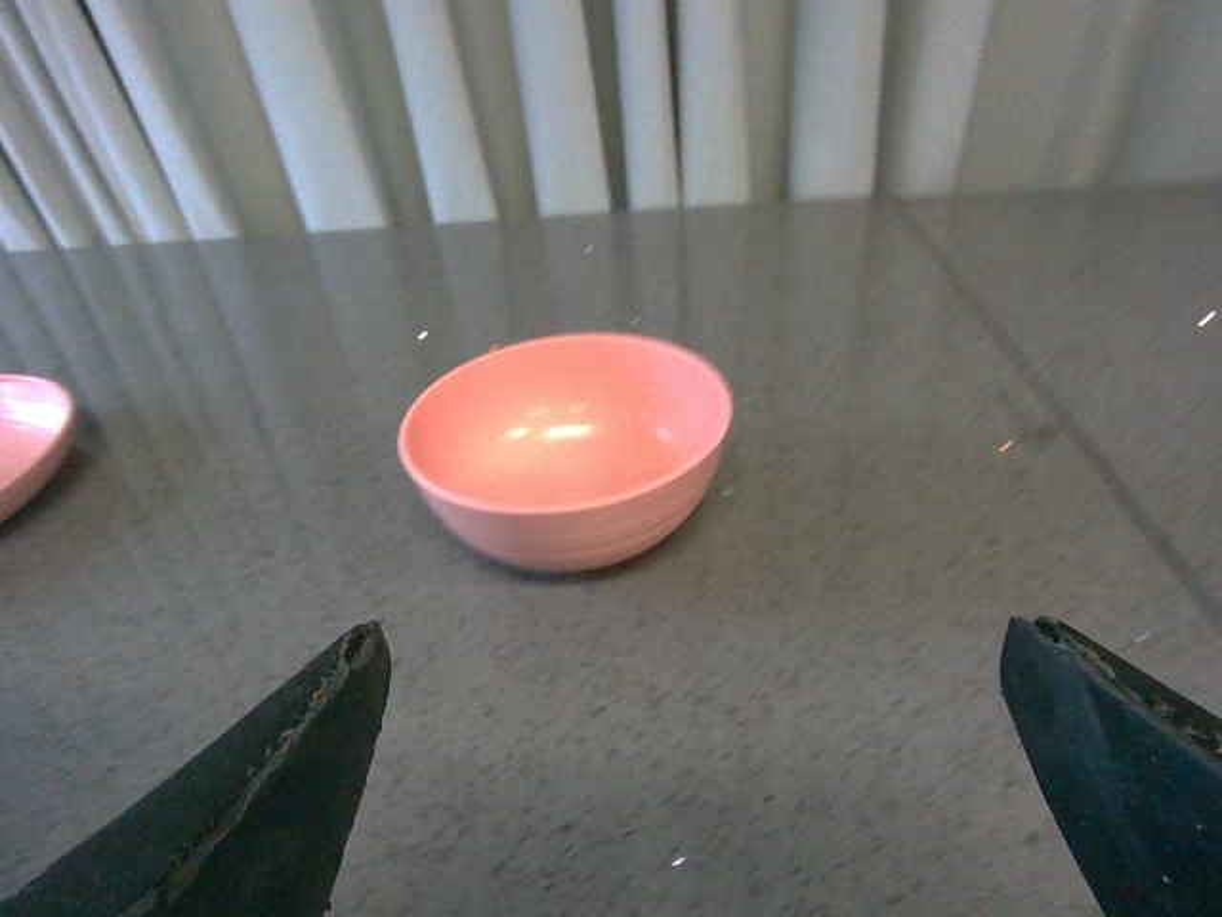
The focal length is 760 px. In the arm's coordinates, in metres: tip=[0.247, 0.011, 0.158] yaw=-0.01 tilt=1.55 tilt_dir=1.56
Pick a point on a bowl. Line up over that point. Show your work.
Bowl: pixel (568, 449)
Going straight down, the gripper lands: below the image
Offset right in the image ≈ -0.039 m
Offset up in the image ≈ 0.256 m
Image right, in the arm's axes = (cos(yaw), sin(yaw)) = (cos(-0.01), sin(-0.01)) = (1.000, -0.010)
Image up, in the arm's axes = (-sin(yaw), cos(yaw)) = (0.010, 1.000)
Move = offset right × image right + offset up × image up = -0.039 × (1.000, -0.010) + 0.256 × (0.010, 1.000) = (-0.036, 0.256) m
Target = tip + move = (0.247, 0.011) + (-0.036, 0.256) = (0.211, 0.267) m
Distance to move = √((-0.036)² + 0.256²) = 0.259 m
Lined up already (within 0.02 m)? 0.259 ≥ 0.02, so no
